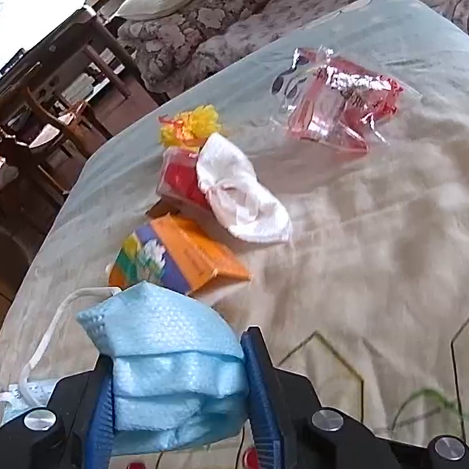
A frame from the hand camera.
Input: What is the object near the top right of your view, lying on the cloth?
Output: A clear and red plastic wrapper
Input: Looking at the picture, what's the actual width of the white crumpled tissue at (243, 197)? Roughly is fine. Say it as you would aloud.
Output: Thirty-three millimetres
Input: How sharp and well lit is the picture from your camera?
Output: Fairly bright but a bit soft, with a blown-out top left corner
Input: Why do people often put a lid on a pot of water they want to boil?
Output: To keep heat in so it boils faster
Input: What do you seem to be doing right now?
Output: I seem to be picking up or moving one item from a group of litter-like things on a cloth-covered surface.
